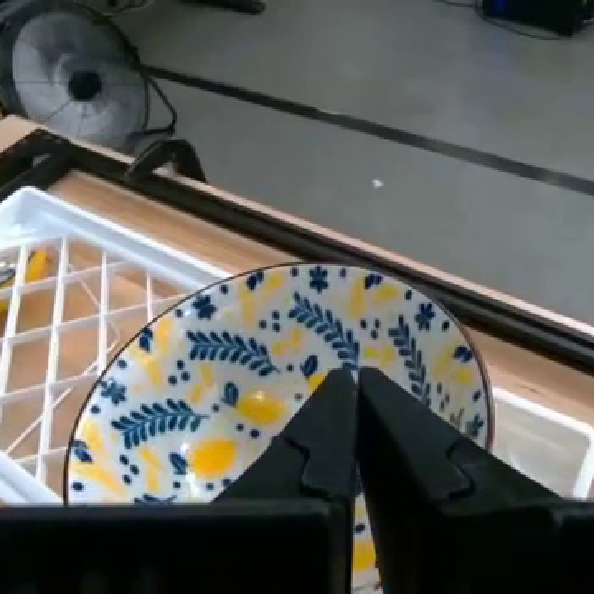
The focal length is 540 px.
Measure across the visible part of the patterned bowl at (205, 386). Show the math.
Physical span ~ 12.2 cm
Edge pixels: (82, 414), (467, 339)
Apparent span = sqrt((467 - 82)**2 + (414 - 339)**2) = 392 px
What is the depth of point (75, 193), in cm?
59.8
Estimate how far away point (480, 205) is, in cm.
169.1
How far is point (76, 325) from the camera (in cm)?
27.3
